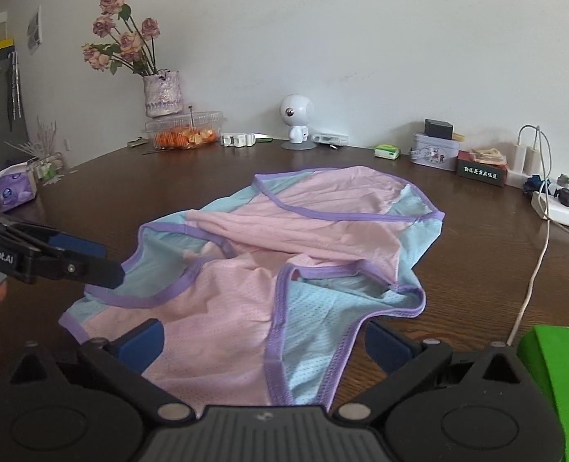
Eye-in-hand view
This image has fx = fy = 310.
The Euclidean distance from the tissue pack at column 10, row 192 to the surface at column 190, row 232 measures 562 mm.
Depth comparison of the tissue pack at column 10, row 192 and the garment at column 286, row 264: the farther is the tissue pack.
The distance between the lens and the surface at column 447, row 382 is 73 mm.
